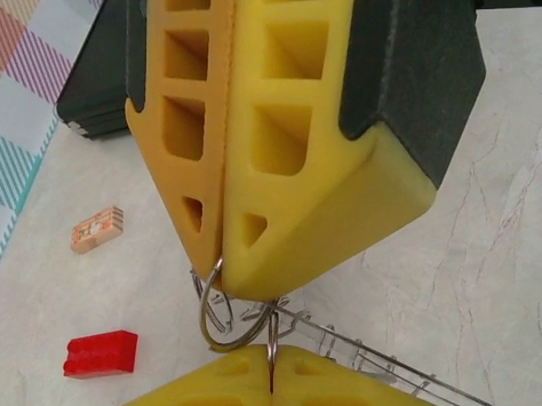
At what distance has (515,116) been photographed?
1.000 feet

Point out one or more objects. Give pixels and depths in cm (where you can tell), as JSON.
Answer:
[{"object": "small tan block", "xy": [97, 230], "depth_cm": 45.6}, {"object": "red block", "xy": [101, 353], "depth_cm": 36.8}, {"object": "keyring", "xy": [207, 321]}]

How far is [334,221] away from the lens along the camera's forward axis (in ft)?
0.226

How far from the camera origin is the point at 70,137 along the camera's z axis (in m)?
0.603

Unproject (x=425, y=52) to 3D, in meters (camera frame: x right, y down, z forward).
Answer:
(0.022, -0.022, 0.064)

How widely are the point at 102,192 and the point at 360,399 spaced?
48.5cm

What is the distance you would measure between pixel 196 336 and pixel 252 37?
1.056ft

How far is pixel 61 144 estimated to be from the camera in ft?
1.996

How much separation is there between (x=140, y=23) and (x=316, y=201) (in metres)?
0.046

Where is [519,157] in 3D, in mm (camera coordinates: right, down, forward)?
(162, -30, 291)

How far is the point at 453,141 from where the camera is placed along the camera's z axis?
3.34 inches

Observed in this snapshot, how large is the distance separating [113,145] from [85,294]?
18.6cm

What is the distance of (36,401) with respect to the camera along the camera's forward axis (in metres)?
0.411

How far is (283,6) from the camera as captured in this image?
0.063 meters

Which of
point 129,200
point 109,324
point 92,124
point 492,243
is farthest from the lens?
point 92,124

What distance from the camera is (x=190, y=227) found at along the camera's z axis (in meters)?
0.078

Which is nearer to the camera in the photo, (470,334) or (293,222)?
(293,222)
